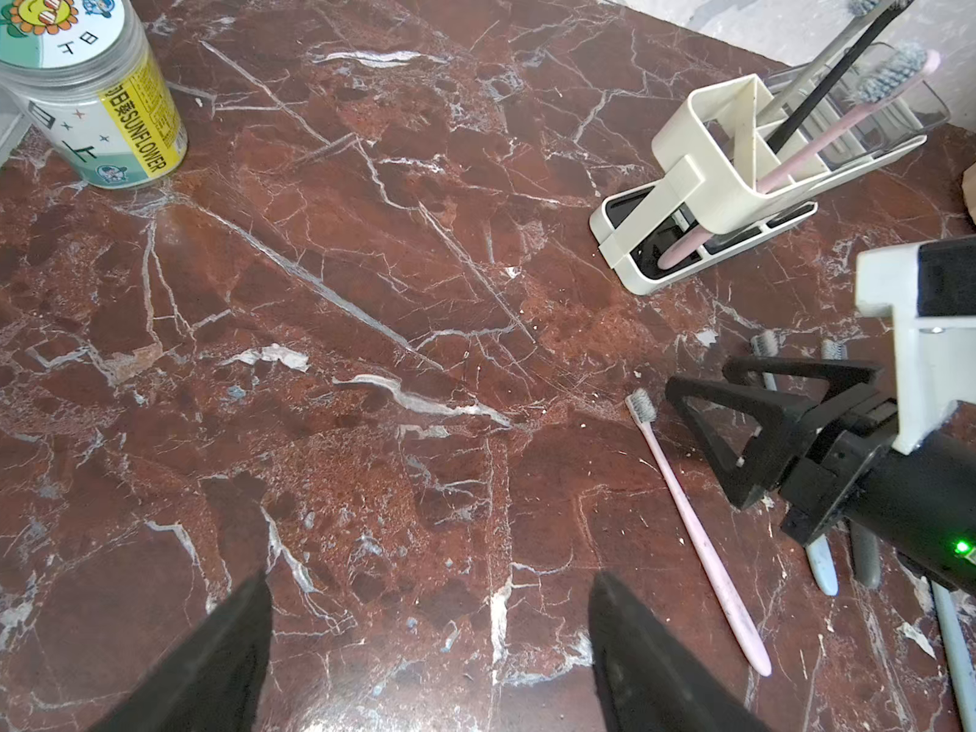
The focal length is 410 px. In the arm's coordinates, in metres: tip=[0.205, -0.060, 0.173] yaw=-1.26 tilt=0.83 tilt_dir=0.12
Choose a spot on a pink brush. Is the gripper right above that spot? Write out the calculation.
Pink brush: pixel (912, 62)
Spot straight below the gripper: (375, 548)
Offset right in the picture ≈ 0.190 m
Offset up in the picture ≈ 0.173 m
Picture right, in the arm's axes = (cos(yaw), sin(yaw)) = (cos(-1.26), sin(-1.26)) = (0.306, -0.952)
Picture up, in the arm's axes = (-sin(yaw), cos(yaw)) = (0.952, 0.306)
Move = offset right × picture right + offset up × picture up = 0.190 × (0.306, -0.952) + 0.173 × (0.952, 0.306) = (0.223, -0.128) m
Target = tip + move = (0.205, -0.060) + (0.223, -0.128) = (0.428, -0.188) m
Length of the move = √(0.223² + (-0.128)²) = 0.257 m
Lined up (within 0.02 m)? 0.257 ≥ 0.02, so no
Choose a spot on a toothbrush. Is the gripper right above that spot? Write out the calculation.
Toothbrush: pixel (644, 413)
Spot straight below the gripper: (375, 548)
Offset right in the picture ≈ 0.198 m
Offset up in the picture ≈ 0.084 m
Picture right, in the arm's axes = (cos(yaw), sin(yaw)) = (cos(-1.26), sin(-1.26)) = (0.306, -0.952)
Picture up, in the arm's axes = (-sin(yaw), cos(yaw)) = (0.952, 0.306)
Move = offset right × picture right + offset up × picture up = 0.198 × (0.306, -0.952) + 0.084 × (0.952, 0.306) = (0.141, -0.163) m
Target = tip + move = (0.205, -0.060) + (0.141, -0.163) = (0.346, -0.223) m
Length of the move = √(0.141² + (-0.163)²) = 0.216 m
Lined up (within 0.02 m)? 0.216 ≥ 0.02, so no
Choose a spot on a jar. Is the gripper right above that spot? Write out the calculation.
Jar: pixel (66, 54)
Spot straight below the gripper: (375, 548)
Offset right in the picture ≈ -0.180 m
Offset up in the picture ≈ 0.237 m
Picture right, in the arm's axes = (cos(yaw), sin(yaw)) = (cos(-1.26), sin(-1.26)) = (0.306, -0.952)
Picture up, in the arm's axes = (-sin(yaw), cos(yaw)) = (0.952, 0.306)
Move = offset right × picture right + offset up × picture up = -0.180 × (0.306, -0.952) + 0.237 × (0.952, 0.306) = (0.171, 0.244) m
Target = tip + move = (0.205, -0.060) + (0.171, 0.244) = (0.376, 0.184) m
Length of the move = √(0.171² + 0.244²) = 0.298 m
Lined up (within 0.02 m)? 0.298 ≥ 0.02, so no
